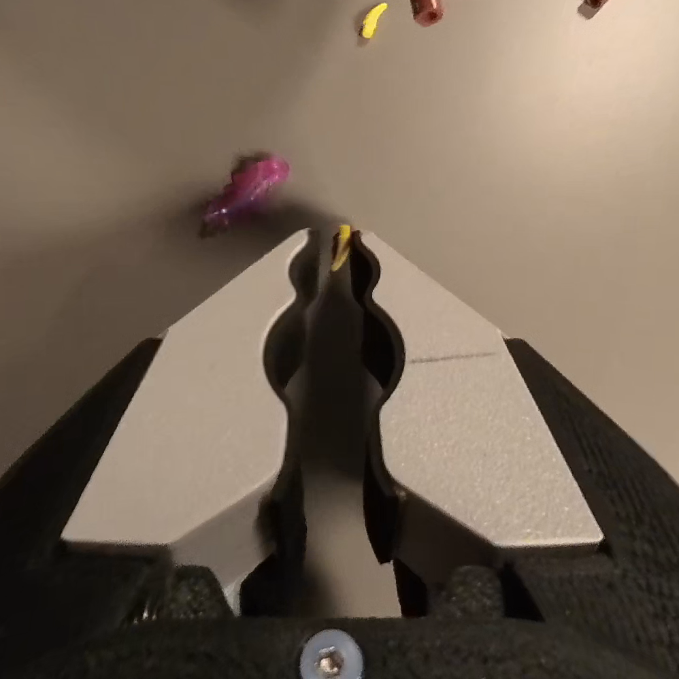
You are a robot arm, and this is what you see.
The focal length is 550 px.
Operator: If I'm looking through this camera, how far away is point 582,281?
Robot: 14.9 centimeters
Operator: What's the z-distance of point 515,587 from the camera?
Robot: 6.5 centimeters
Operator: How far is point 185,237 from me, looking through this camera?
Robot: 15.6 centimeters
Operator: Could you tell me how far apart point 413,91 and point 582,281 really are?
Robot: 7.4 centimeters
Operator: How far away from the viewer does point 525,292 sit?
Robot: 15.0 centimeters
Operator: depth of point 413,91
Robot: 15.7 centimeters
